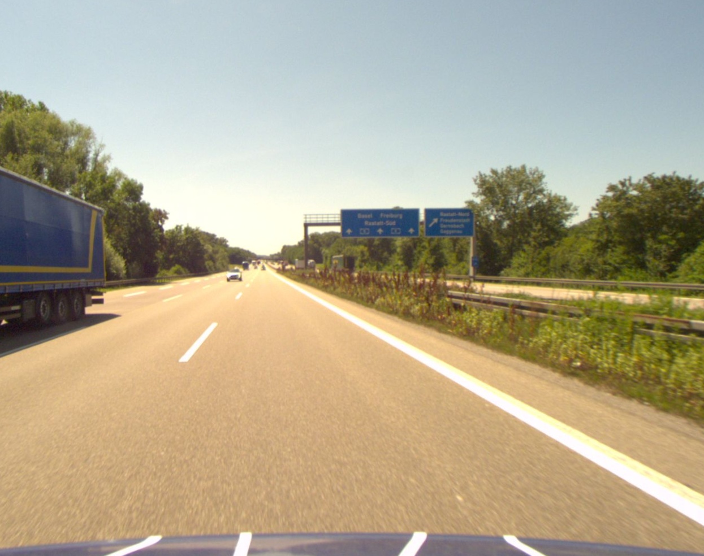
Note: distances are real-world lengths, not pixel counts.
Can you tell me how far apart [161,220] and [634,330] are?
67.1 metres

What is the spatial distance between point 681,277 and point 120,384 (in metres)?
39.7

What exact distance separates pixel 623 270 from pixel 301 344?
40.4 meters

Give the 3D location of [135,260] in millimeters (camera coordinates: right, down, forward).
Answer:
(-25995, -1989, 57145)

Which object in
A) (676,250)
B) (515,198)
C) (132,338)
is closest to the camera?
(132,338)

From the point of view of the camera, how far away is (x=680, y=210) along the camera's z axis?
129 feet

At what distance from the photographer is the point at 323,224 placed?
64.1m

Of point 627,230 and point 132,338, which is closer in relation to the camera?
point 132,338

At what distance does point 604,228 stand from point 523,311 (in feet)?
131

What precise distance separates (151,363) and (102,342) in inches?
133

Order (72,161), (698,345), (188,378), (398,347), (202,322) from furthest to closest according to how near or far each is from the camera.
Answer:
(72,161) > (202,322) > (398,347) > (188,378) > (698,345)

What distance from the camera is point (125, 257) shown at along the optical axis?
56302 millimetres

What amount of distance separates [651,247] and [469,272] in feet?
105

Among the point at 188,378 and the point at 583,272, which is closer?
the point at 188,378

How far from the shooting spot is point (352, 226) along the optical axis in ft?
211

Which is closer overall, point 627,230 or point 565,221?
point 627,230

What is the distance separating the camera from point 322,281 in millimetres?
36267

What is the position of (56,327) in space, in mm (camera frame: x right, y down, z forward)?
(-8990, 1512, 14127)

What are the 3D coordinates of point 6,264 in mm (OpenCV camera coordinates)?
(-8166, -316, 10732)

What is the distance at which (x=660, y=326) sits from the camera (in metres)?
7.75

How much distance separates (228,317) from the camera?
16.5 metres

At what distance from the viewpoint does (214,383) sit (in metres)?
7.22

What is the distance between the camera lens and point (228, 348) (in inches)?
409
